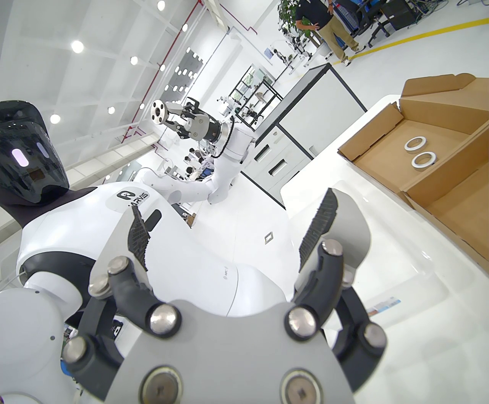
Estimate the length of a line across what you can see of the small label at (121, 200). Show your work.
Real span ≈ 8.4 cm
Edges: (108, 207), (144, 190)
Span in the image = √((144 - 108)² + (207 - 190)²) = 40 px
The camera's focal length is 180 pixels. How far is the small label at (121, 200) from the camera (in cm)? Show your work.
Depth = focal length · real span / span in the image = 180 · 8.4 / 40 = 37.8 cm
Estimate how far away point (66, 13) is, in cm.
260.9
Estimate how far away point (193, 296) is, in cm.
39.6
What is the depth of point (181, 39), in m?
4.959
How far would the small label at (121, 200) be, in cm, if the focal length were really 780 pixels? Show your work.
Depth = focal length · real span / span in the image = 780 · 8.4 / 40 = 163.8 cm
